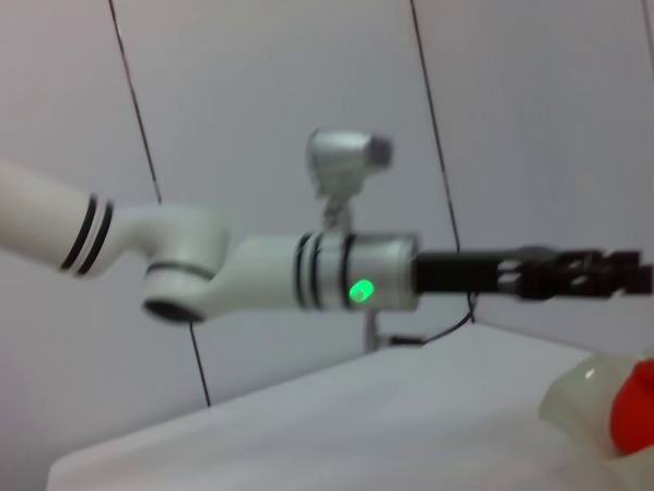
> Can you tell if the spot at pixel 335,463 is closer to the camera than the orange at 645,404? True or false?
false
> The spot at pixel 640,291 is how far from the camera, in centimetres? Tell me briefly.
In this image, the depth of the spot at pixel 640,291 is roughly 44.7 cm.
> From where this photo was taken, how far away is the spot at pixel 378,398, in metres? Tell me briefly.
The z-distance from the camera to the spot at pixel 378,398 is 0.763 m.
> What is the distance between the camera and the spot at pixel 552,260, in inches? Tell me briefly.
The depth of the spot at pixel 552,260 is 17.7 in.
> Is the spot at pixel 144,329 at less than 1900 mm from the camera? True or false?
true
